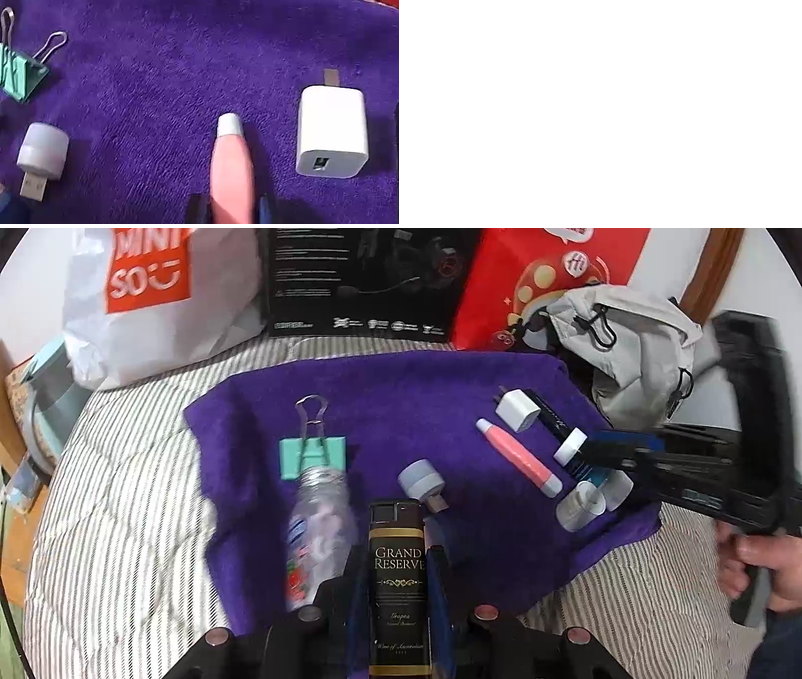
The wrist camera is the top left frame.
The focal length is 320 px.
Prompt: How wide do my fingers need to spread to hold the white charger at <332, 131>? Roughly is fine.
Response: Somewhere near 0.03 m.

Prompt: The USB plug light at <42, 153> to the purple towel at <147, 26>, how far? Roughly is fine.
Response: Straight line: 0.10 m.

